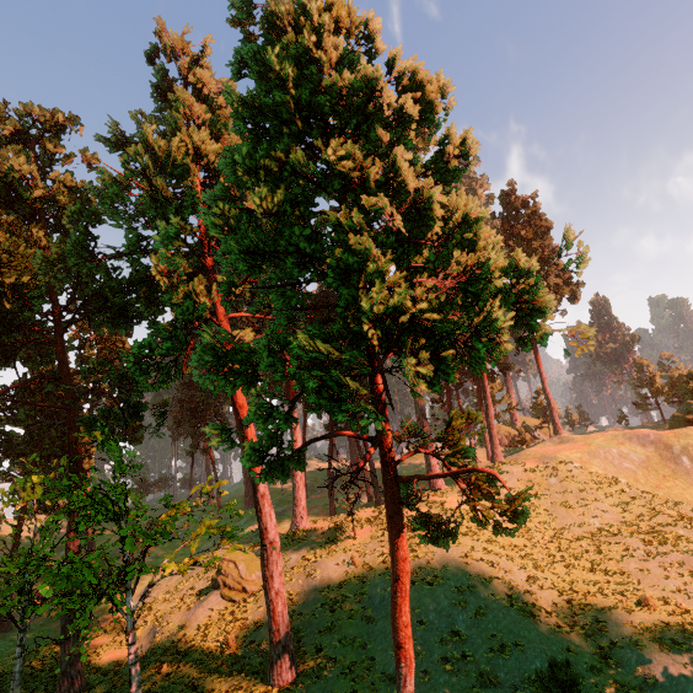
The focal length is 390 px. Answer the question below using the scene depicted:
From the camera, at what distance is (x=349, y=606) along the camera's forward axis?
19.7m

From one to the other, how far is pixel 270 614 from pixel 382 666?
5.26 m

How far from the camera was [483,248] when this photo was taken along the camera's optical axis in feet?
22.7

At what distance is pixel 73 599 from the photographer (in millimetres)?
13933

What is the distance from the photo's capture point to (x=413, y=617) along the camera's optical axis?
1785cm

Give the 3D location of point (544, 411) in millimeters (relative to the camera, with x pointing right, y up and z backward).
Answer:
(32205, -10563, -63256)

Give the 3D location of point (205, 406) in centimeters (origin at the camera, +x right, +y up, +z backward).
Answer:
(-1942, -834, -5405)

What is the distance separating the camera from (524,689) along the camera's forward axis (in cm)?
1508

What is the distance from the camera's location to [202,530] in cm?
1798

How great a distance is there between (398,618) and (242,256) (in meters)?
8.92

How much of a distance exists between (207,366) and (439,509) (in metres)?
24.6

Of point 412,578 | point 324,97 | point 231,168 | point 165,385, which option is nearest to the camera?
point 324,97

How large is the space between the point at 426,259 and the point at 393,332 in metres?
1.64

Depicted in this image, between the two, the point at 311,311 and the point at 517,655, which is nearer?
the point at 517,655

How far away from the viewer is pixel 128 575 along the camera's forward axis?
47.6 ft

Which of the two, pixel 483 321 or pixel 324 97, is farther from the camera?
pixel 324 97

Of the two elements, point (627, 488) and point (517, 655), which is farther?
point (627, 488)

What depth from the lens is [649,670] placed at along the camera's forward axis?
1607cm

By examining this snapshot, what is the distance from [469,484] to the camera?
35.1ft

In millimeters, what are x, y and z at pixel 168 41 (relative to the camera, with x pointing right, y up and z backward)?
(-9932, 17046, -22896)

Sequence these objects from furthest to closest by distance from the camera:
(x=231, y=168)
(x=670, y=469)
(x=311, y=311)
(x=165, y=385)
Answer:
(x=311, y=311)
(x=670, y=469)
(x=165, y=385)
(x=231, y=168)

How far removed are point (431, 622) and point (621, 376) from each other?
3125 inches

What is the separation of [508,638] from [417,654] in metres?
4.35
